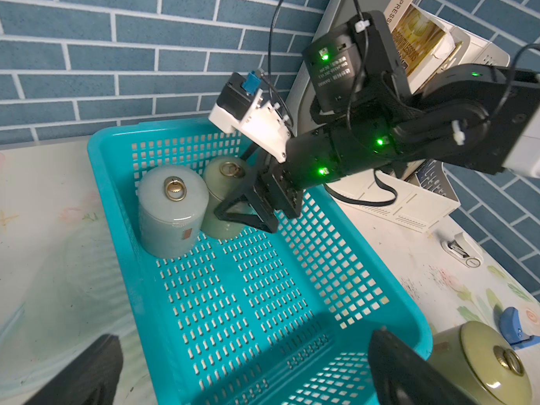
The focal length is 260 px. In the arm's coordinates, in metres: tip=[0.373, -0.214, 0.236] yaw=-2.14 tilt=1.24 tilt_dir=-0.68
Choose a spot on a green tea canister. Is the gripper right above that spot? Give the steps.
Green tea canister: at (223, 184)
Spot straight below the gripper: below the image
Error right in the image ~ 0.014 m
Error up in the image ~ 0.200 m
Image right, in the arm's axes = (cos(yaw), sin(yaw)) = (cos(-2.14), sin(-2.14)) = (-0.539, -0.842)
Image up, in the arm's axes = (-sin(yaw), cos(yaw)) = (0.842, -0.539)
Move = error right * image right + error up * image up = 0.014 * (-0.539, -0.842) + 0.200 * (0.842, -0.539) = (0.161, -0.120) m
New position = tip + move = (0.373, -0.214) + (0.161, -0.120) = (0.534, -0.334) m
Length of the move = sqrt(0.161**2 + (-0.120)**2) = 0.201 m
Lined up (within 0.02 m)? 0.201 >= 0.02, so no
